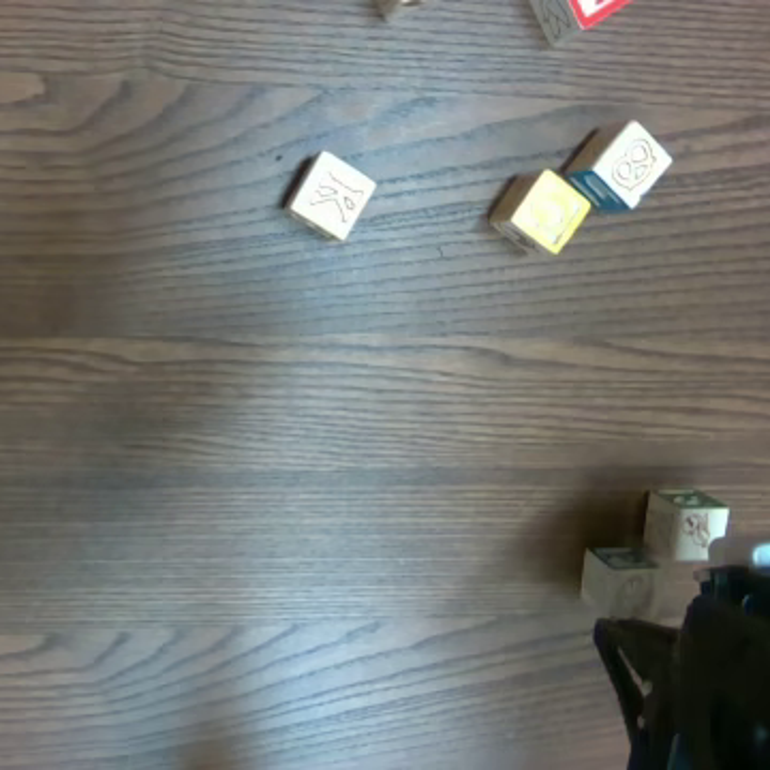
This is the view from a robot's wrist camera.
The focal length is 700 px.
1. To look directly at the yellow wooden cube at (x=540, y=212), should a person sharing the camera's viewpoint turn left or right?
right
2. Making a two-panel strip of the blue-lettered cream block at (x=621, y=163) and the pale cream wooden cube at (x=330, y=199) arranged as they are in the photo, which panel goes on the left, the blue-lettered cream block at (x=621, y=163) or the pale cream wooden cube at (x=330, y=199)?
the pale cream wooden cube
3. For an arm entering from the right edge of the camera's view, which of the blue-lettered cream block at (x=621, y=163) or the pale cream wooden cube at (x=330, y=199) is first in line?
the blue-lettered cream block
